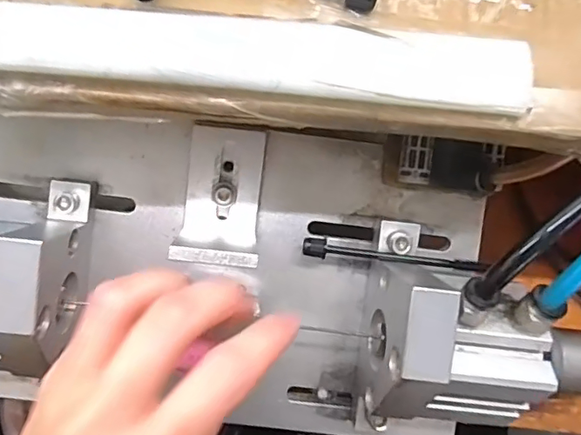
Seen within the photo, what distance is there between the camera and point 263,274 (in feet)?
0.885

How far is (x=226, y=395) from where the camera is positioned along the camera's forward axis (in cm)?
16.2

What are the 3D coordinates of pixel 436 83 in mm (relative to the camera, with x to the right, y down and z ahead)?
(51, -48, 178)

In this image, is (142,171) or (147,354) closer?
(147,354)

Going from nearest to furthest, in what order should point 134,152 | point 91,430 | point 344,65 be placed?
point 91,430 → point 344,65 → point 134,152

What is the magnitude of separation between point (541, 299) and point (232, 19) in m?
0.165

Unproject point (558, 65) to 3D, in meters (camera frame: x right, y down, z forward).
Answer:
(0.100, -0.057, 0.191)

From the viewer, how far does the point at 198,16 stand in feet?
0.573

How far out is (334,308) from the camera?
0.276 meters

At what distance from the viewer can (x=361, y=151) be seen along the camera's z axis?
267mm

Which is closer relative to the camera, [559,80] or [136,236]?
[559,80]

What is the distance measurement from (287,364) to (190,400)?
0.127 meters

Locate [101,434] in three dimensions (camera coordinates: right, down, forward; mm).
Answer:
(-56, 64, 152)

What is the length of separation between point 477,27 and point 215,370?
15.7 cm

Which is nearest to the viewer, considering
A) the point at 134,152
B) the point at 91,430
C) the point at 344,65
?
the point at 91,430

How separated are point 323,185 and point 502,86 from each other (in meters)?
0.109

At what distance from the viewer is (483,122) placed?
0.186 meters

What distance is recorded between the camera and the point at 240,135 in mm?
254

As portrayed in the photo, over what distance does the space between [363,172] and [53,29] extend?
0.535ft

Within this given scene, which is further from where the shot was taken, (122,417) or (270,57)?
(270,57)

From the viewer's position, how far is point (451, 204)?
0.900 ft

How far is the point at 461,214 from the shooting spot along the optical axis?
0.901ft

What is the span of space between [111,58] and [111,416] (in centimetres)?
11.9
